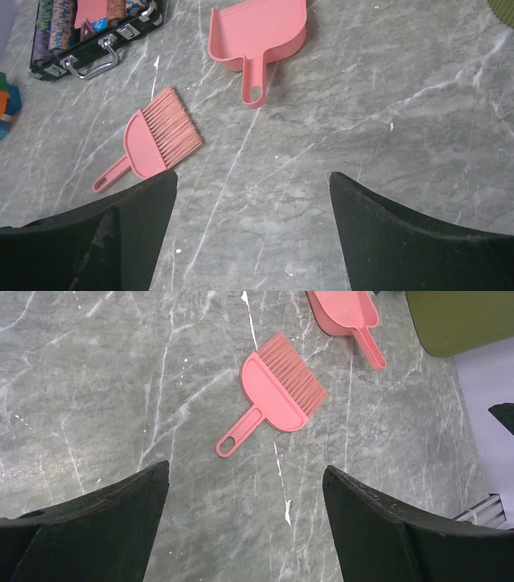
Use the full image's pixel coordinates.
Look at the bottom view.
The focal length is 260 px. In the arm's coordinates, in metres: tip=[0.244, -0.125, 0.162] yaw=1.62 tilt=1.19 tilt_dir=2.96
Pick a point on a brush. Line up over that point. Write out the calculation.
Brush: pixel (276, 396)
Spot straight below the gripper: (179, 484)
Error right in the picture: about 0.117 m
Error up in the picture: about 0.118 m
Picture right, in the arm's axes = (cos(yaw), sin(yaw)) = (cos(1.62), sin(1.62)) = (-0.049, 0.999)
Picture up, in the arm's axes = (-sin(yaw), cos(yaw)) = (-0.999, -0.049)
Move = error right * picture right + error up * picture up = 0.117 * (-0.049, 0.999) + 0.118 * (-0.999, -0.049) = (-0.124, 0.111) m
Target = tip + move = (0.244, -0.125) + (-0.124, 0.111) = (0.120, -0.014) m
Length of the move = sqrt((-0.124)^2 + 0.111^2) = 0.166 m
Lined up before moving (within 0.02 m)? 0.166 >= 0.02, so no
